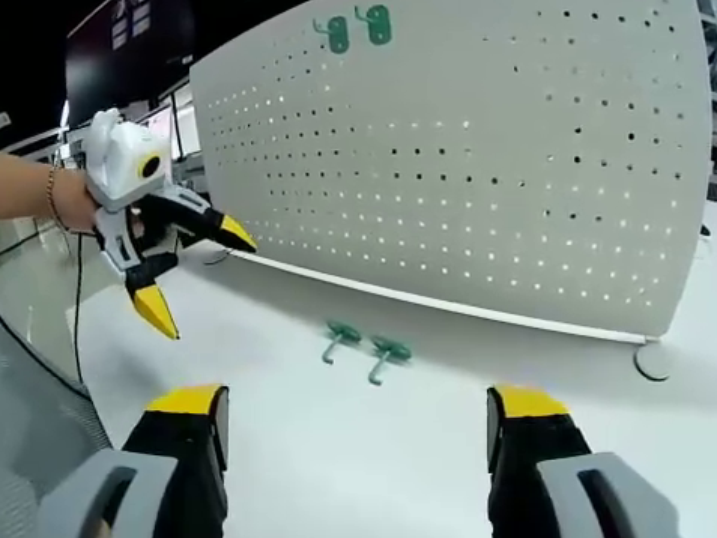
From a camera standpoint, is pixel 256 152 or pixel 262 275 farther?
pixel 262 275

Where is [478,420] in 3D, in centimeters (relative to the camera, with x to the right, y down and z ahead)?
(9.5, 12.2, 22.1)

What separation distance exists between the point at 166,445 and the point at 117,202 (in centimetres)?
23.7

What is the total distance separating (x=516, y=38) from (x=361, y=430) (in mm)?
349

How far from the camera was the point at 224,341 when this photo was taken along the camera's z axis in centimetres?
34.7

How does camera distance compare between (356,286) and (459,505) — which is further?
(356,286)

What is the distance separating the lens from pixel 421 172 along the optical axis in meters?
0.305

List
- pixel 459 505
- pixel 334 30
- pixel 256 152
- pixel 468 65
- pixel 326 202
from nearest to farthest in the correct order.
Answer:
pixel 459 505, pixel 468 65, pixel 334 30, pixel 326 202, pixel 256 152

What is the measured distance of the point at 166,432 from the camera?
2.82 inches

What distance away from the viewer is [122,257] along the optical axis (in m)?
0.213

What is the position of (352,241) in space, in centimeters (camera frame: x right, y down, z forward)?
(-0.7, -3.5, 39.8)

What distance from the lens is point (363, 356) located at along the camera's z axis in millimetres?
310

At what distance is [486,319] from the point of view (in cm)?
33.4

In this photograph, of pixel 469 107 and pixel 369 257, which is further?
pixel 369 257

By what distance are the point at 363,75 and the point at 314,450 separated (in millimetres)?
349

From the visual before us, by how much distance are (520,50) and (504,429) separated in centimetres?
27.3

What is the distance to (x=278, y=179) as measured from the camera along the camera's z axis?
0.424 meters

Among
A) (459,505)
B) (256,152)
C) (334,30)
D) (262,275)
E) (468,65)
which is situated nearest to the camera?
(459,505)

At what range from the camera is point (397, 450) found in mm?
209

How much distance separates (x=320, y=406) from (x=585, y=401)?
0.231 meters

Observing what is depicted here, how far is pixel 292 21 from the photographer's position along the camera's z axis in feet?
0.957

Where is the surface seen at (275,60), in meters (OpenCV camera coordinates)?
(-0.106, -0.264, 0.333)

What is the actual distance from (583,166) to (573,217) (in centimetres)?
4.8
